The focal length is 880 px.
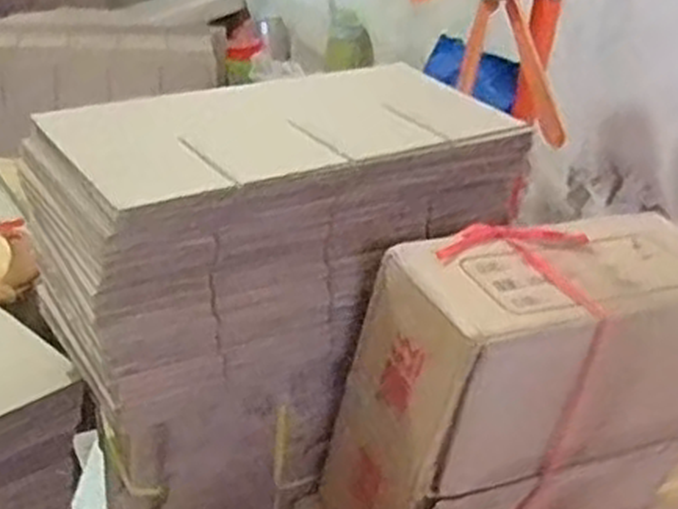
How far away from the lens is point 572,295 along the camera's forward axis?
629 mm

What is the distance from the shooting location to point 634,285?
2.147ft

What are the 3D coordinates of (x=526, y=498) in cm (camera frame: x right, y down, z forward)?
(14.5, 18.9, 68.2)

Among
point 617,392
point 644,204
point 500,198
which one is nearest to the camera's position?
point 617,392

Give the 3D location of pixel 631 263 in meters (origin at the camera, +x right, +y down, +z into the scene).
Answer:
(0.218, 0.008, 0.683)

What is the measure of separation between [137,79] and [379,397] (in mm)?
1124

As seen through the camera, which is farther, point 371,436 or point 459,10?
point 459,10

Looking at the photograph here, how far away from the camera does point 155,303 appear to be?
59.1cm

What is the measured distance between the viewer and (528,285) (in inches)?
24.80

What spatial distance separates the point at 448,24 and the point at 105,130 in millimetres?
1065

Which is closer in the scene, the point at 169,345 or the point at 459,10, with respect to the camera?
the point at 169,345

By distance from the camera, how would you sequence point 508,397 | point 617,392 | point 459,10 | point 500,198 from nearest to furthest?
point 508,397 < point 617,392 < point 500,198 < point 459,10

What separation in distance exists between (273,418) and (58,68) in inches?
42.36

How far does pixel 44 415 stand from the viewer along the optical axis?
2.322ft

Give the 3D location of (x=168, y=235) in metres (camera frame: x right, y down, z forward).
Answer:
(-0.115, -0.013, 0.582)

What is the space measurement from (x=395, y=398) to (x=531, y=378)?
0.101 meters

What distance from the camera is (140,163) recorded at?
0.608 meters

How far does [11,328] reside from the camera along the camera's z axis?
0.766 metres

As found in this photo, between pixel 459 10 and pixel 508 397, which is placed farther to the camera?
pixel 459 10

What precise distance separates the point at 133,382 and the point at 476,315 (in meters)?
0.240

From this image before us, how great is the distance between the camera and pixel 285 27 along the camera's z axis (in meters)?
2.038

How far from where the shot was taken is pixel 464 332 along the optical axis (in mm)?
571

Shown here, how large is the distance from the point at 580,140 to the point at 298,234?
0.850m
